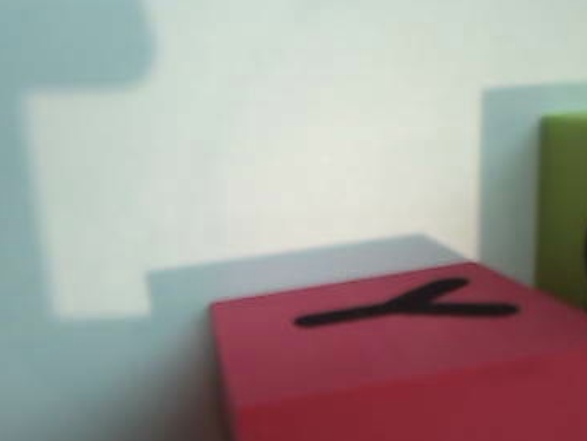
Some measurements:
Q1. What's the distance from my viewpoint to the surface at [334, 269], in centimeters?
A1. Around 13.8 centimeters.

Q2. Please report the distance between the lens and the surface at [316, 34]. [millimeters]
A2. Around 132 millimeters.

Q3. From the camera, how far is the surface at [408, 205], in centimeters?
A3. Around 13.8 centimeters.

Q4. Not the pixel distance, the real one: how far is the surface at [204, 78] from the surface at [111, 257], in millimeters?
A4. Around 36 millimeters.

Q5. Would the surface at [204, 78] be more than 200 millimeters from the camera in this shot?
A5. No.

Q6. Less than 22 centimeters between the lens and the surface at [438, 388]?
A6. Yes.

